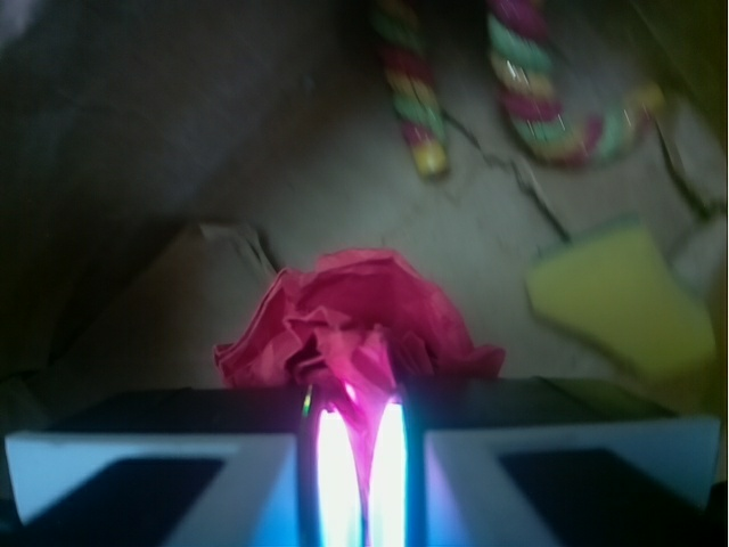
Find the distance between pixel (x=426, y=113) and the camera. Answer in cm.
Its depth is about 14.4 cm.
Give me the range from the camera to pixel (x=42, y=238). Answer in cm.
11.3 cm or so.
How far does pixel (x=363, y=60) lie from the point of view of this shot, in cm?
The camera is 15.6 cm from pixel (x=363, y=60).
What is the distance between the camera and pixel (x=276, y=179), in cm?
Maybe 16.0 cm.
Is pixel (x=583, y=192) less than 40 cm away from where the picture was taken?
Yes.
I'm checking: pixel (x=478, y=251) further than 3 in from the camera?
Yes.
